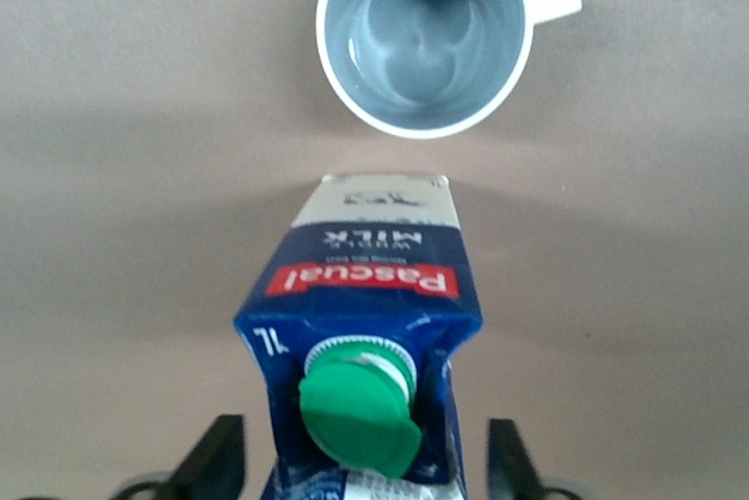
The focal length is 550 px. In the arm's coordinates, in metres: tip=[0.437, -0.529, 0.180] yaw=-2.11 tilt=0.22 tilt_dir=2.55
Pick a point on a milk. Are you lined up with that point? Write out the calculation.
Milk: at (368, 346)
Going straight down, the gripper lands at: (365, 458)
Offset right in the picture: about 0.003 m
Offset up in the picture: about 0.040 m
Picture right, in the arm's axes = (cos(yaw), sin(yaw)) = (cos(-2.11), sin(-2.11)) = (-0.513, -0.858)
Picture up, in the arm's axes = (-sin(yaw), cos(yaw)) = (0.858, -0.513)
Move = offset right * picture right + offset up * picture up = 0.003 * (-0.513, -0.858) + 0.040 * (0.858, -0.513) = (0.033, -0.023) m
Goal = tip + move = (0.437, -0.529) + (0.033, -0.023) = (0.470, -0.552) m
Distance to move = sqrt(0.033^2 + (-0.023)^2) = 0.040 m
Lined up (within 0.02 m)? 0.040 >= 0.02, so no
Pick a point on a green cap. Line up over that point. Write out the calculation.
Green cap: at (359, 413)
Going straight down, the gripper lands at: (365, 458)
Offset right in the picture: about 0.000 m
Offset up in the picture: about 0.026 m
Picture right, in the arm's axes = (cos(yaw), sin(yaw)) = (cos(-2.11), sin(-2.11)) = (-0.513, -0.858)
Picture up, in the arm's axes = (-sin(yaw), cos(yaw)) = (0.858, -0.513)
Move = offset right * picture right + offset up * picture up = 0.000 * (-0.513, -0.858) + 0.026 * (0.858, -0.513) = (0.022, -0.013) m
Goal = tip + move = (0.437, -0.529) + (0.022, -0.013) = (0.459, -0.542) m
Distance to move = sqrt(0.022^2 + (-0.013)^2) = 0.026 m
Lined up to begin with (within 0.02 m)? 0.026 >= 0.02, so no
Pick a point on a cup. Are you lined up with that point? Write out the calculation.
Cup: at (424, 23)
Going straight down, the gripper lands at: (365, 458)
Offset right in the picture: about 0.024 m
Offset up in the picture: about 0.138 m
Picture right, in the arm's axes = (cos(yaw), sin(yaw)) = (cos(-2.11), sin(-2.11)) = (-0.513, -0.858)
Picture up, in the arm's axes = (-sin(yaw), cos(yaw)) = (0.858, -0.513)
Move = offset right * picture right + offset up * picture up = 0.024 * (-0.513, -0.858) + 0.138 * (0.858, -0.513) = (0.106, -0.091) m
Goal = tip + move = (0.437, -0.529) + (0.106, -0.091) = (0.543, -0.620) m
Distance to move = sqrt(0.106^2 + (-0.091)^2) = 0.140 m
Lined up (within 0.02 m)? 0.140 >= 0.02, so no
